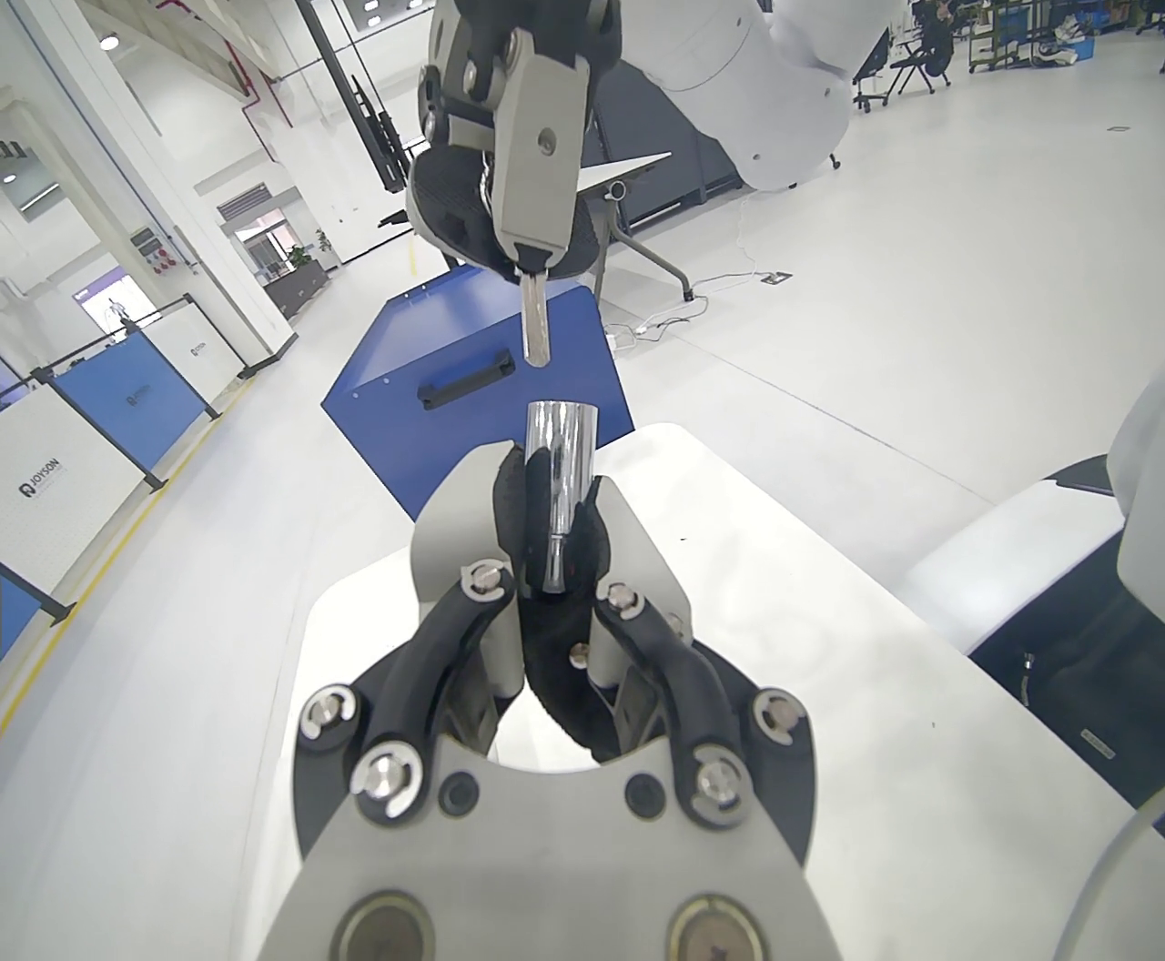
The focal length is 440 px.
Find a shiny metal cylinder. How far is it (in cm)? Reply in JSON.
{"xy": [564, 429], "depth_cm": 11.8}
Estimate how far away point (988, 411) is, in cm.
121.9
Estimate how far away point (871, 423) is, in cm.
135.6
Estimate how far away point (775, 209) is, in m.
3.196
